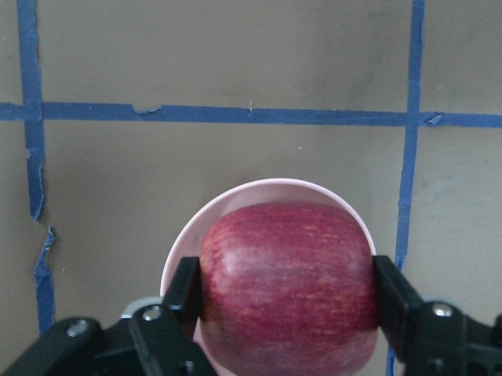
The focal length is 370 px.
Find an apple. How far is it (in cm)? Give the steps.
Location: (288, 277)
Opposite edges: (202, 289), (375, 289)
Size in the image = 375 − 202 = 173 px
Real size ≈ 6.5 cm
Depth = focal length × real size ÷ size in the image = 370 × 6.5 ÷ 173 = 13.9 cm
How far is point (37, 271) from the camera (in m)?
0.219
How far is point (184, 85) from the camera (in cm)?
22.3
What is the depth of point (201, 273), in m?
0.144
